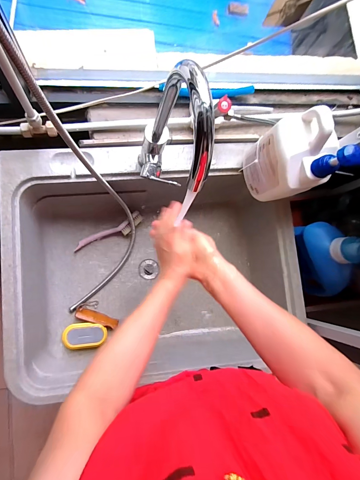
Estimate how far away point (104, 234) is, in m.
0.730
